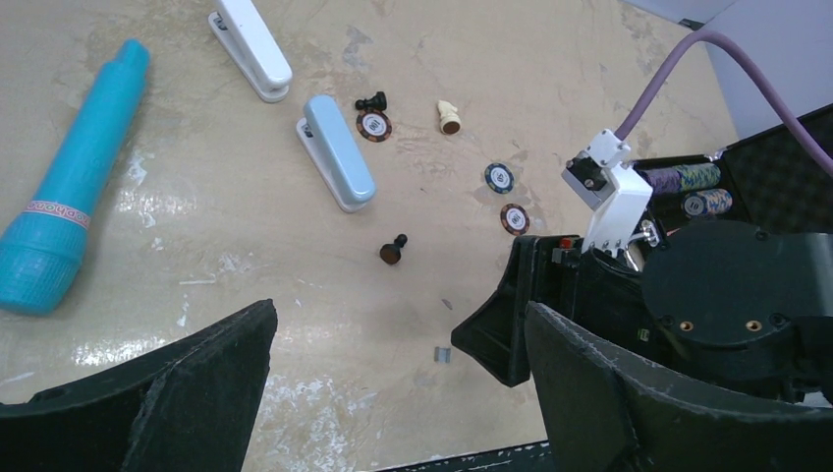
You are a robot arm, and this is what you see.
<question>Give the depth of the teal tube relative to the camera.</question>
<answer>The camera is 29.4 cm from the teal tube.</answer>
<question>From the camera, how far is the light blue stapler at [338, 151]?</question>
<answer>37.8 cm or so.</answer>
<question>Straight-line distance, the white stapler at [250, 46] to the teal tube at [73, 191]?</question>
<answer>Just about 18.6 cm.</answer>
<question>How far does the light blue stapler at [338, 151] extend at its longest?</question>
<answer>I'd put the light blue stapler at [338, 151] at 10.5 cm.</answer>
<question>Depth of the staples from the viewer?</question>
<answer>Close to 40.9 cm.</answer>
<question>Give an estimate of the distance between the light blue stapler at [338, 151] and the staples at [443, 355].</question>
<answer>They're about 21.5 cm apart.</answer>
